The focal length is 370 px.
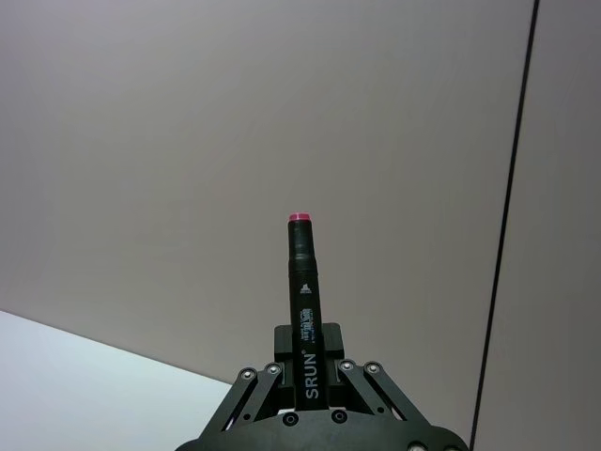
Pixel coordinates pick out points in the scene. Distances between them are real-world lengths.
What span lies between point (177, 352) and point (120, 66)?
0.43m

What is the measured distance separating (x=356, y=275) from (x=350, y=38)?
0.27 meters

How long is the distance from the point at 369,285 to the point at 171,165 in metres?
0.32

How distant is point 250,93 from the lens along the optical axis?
451mm

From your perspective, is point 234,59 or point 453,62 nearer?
point 453,62

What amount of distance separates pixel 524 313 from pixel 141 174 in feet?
1.70

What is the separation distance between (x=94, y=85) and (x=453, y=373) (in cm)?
61.8

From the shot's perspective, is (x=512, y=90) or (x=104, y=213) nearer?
(x=512, y=90)

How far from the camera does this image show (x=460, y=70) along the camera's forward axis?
0.36 metres

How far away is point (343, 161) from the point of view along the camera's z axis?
42.4 cm

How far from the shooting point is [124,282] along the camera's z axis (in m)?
0.60

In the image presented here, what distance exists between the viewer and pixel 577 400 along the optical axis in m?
0.38

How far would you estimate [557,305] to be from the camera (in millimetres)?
367

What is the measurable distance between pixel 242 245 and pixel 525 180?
0.34 meters

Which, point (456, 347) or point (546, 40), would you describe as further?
point (456, 347)

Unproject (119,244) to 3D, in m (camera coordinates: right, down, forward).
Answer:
(-0.286, 0.030, 0.585)

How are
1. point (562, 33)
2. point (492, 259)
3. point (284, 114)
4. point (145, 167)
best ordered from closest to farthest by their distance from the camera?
point (562, 33), point (492, 259), point (284, 114), point (145, 167)

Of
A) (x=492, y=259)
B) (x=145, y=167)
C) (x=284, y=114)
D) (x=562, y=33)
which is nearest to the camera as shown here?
(x=562, y=33)

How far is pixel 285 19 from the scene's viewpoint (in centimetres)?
41.6

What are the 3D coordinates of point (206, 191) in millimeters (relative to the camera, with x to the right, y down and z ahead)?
(-127, -47, 503)

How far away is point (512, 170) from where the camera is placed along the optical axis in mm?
360

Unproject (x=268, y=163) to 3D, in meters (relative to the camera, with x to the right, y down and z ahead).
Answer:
(-0.039, -0.077, 0.460)

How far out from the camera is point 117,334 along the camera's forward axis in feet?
2.06
